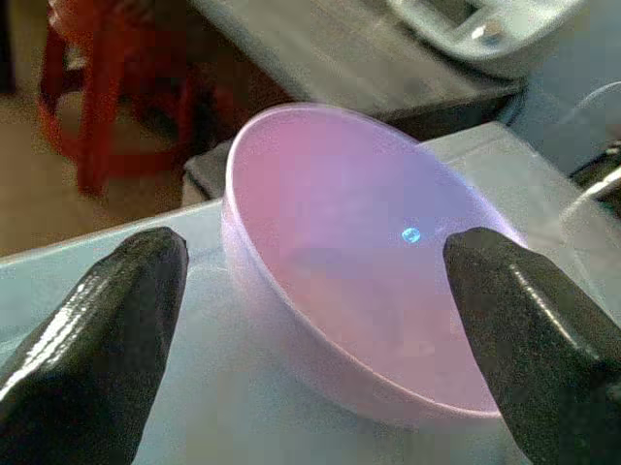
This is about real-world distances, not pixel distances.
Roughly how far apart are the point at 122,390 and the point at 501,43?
0.68 m

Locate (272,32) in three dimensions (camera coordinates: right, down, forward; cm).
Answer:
(-3.8, -18.9, 38.0)

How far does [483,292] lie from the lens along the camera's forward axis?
0.08 metres

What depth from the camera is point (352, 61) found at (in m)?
0.41

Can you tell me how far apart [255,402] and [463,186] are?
0.14 metres

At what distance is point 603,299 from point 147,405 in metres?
0.38

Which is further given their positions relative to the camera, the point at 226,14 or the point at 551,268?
the point at 226,14

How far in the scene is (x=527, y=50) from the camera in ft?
1.87

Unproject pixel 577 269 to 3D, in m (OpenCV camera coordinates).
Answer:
(0.233, 0.037, 0.344)

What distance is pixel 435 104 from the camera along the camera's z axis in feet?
1.44

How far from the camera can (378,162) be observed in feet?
0.65

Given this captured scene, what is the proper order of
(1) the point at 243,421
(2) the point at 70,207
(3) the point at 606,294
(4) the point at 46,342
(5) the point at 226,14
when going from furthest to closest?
(2) the point at 70,207 > (5) the point at 226,14 > (3) the point at 606,294 > (1) the point at 243,421 > (4) the point at 46,342

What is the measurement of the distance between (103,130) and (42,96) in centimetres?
27.3

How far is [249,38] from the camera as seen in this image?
1.264 feet

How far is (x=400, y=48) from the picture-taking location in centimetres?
52.3

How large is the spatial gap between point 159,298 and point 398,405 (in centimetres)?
6.5

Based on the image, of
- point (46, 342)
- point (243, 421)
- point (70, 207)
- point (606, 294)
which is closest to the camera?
point (46, 342)

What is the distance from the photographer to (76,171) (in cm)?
101.8

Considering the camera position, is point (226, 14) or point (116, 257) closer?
point (116, 257)

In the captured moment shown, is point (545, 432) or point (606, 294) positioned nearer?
point (545, 432)

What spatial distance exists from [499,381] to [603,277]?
1.188 ft

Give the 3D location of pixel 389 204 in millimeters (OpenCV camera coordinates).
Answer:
(41, -12, 206)

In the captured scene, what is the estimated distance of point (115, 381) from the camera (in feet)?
0.20
